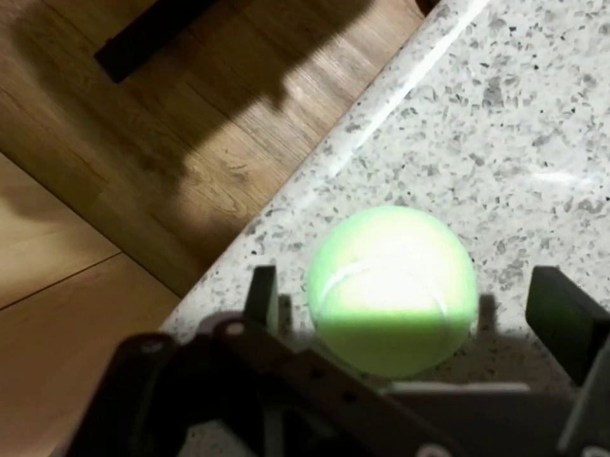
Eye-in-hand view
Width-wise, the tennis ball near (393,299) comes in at 6 centimetres.
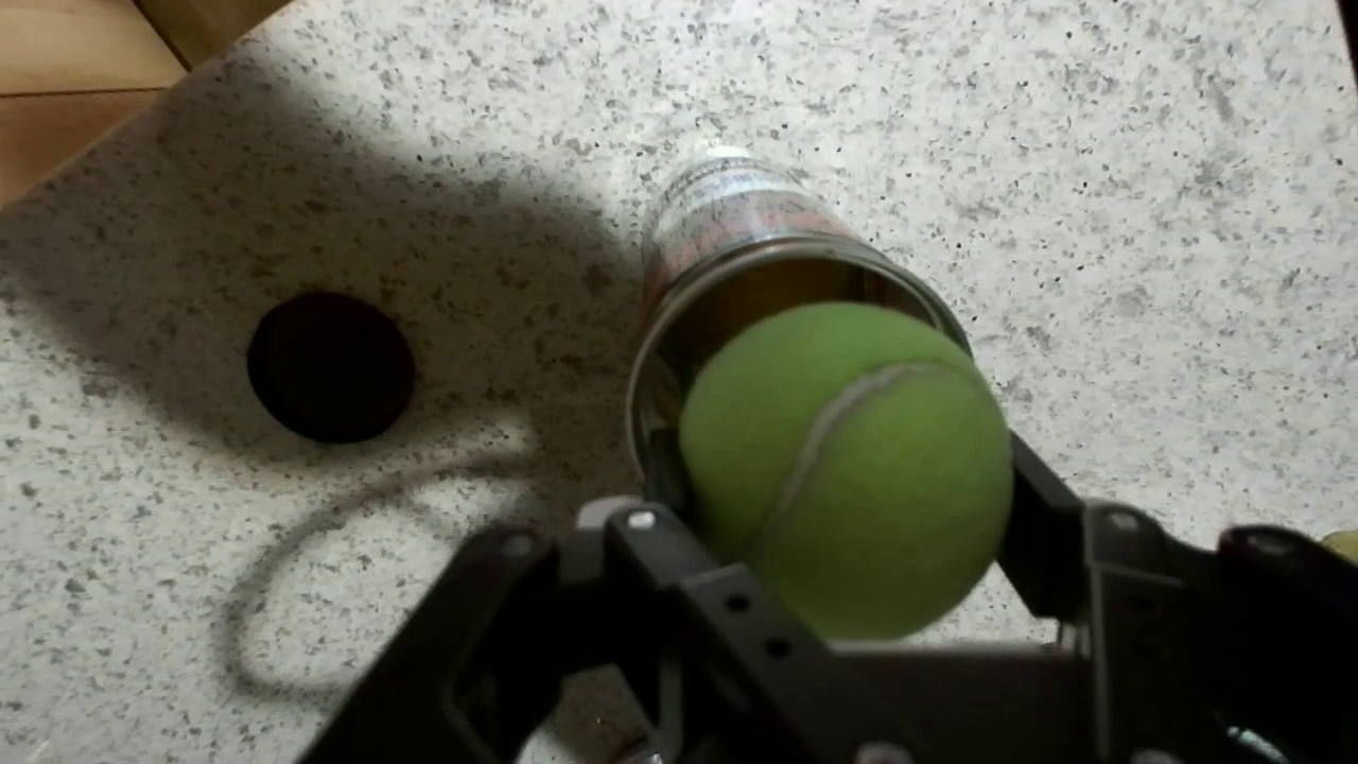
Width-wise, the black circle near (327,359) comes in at 8 centimetres.
